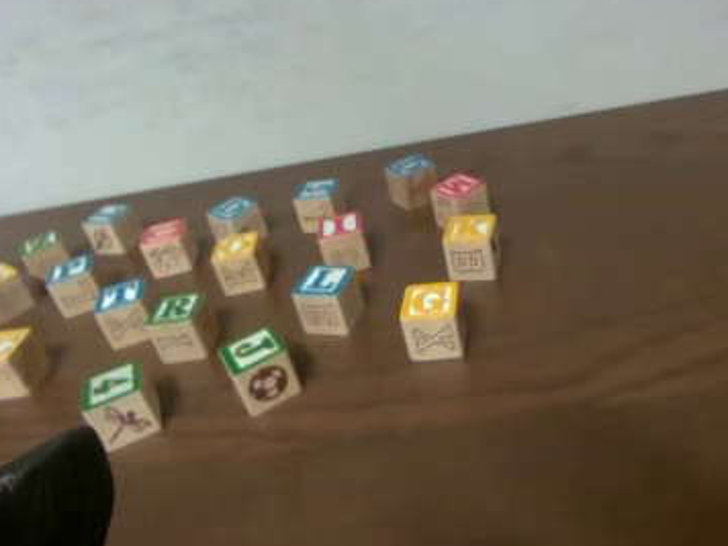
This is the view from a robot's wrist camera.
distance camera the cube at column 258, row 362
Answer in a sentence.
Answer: The cube at column 258, row 362 has a depth from the camera of 341 millimeters.
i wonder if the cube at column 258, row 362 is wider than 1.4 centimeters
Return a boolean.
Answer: true
